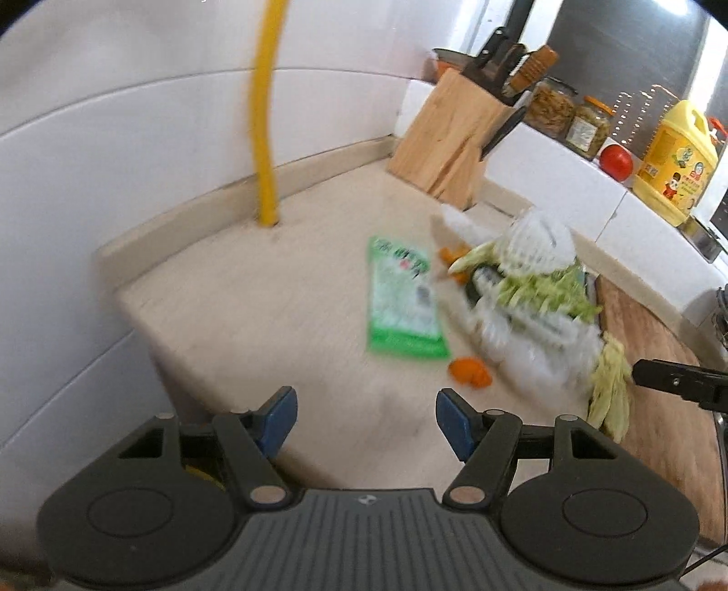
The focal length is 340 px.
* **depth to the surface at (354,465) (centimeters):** 20.8
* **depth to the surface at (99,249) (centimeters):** 22.0
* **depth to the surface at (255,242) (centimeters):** 33.7
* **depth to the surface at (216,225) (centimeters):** 32.7
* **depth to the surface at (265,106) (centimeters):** 27.8
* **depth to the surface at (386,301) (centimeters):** 32.0
